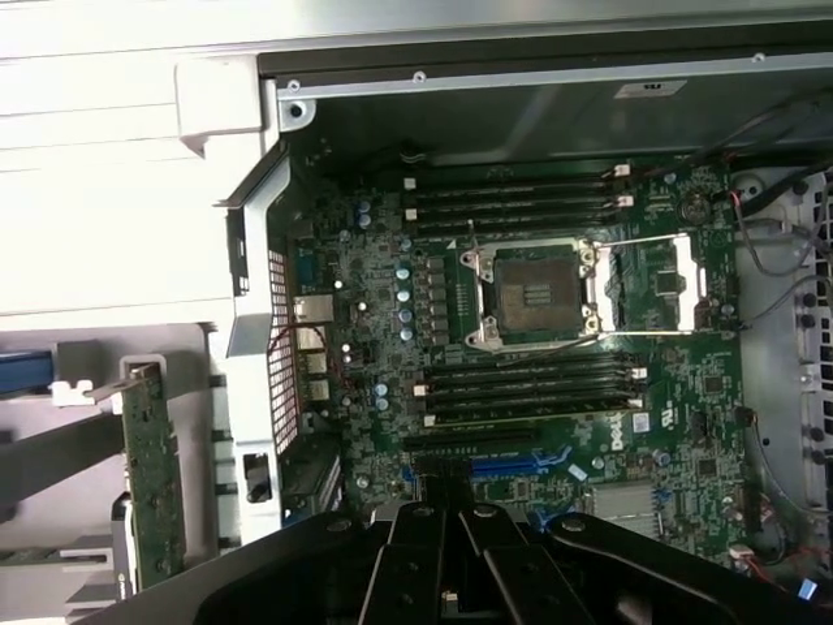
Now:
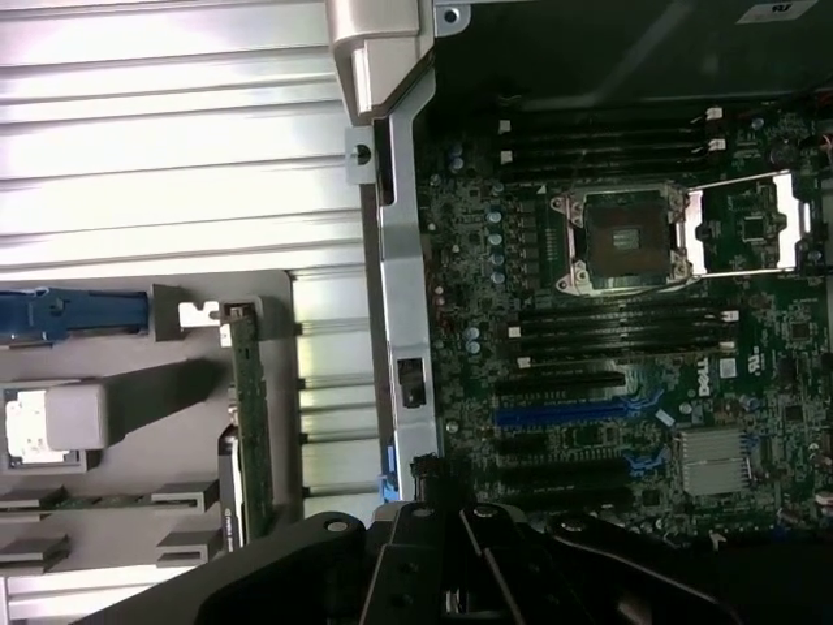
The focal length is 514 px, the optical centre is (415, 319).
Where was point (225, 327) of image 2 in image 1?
[117, 395]
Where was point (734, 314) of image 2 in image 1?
[642, 371]
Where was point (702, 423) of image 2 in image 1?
[614, 478]
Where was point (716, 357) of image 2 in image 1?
[629, 412]
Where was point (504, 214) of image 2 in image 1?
[413, 270]
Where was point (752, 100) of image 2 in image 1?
[666, 154]
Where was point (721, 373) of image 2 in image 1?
[634, 427]
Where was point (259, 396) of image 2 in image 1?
[166, 454]
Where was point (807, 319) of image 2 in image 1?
[720, 373]
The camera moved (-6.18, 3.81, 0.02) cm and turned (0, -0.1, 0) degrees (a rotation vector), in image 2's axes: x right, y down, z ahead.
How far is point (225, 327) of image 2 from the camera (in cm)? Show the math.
Match in image 1: (117, 395)
Lens distortion: small
With the camera's turn undone = (117, 395) rotated by (0, 0.1, 0) degrees = (118, 395)
Shift in x = 118 − 225 = -107 px
Pixels from centre = 118 − 415 = -297 px
Depth = (focal length × move right − pixels from centre × move ahead) / shift = (514 × (-6.18) − (-297) × 0.02) / (-107) = (-3176.52 − (-5.94)) / (-107) = -3170.58 / (-107) = 29.6 cm
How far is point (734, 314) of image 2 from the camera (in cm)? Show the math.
Match in image 1: (642, 371)
Lens distortion: small
With the camera's turn undone = (642, 371) rotated by (0, 0.1, 0) degrees = (643, 371)
Shift in x = 643 − 734 = -91 px
Pixels from centre = 643 − 415 = 228 px
Depth = (focal length × move right − pixels from centre × move ahead) / shift = (514 × (-6.18) − 228 × 0.02) / (-91) = (-3176.52 − 4.56) / (-91) = -3181.08 / (-91) = 35.0 cm
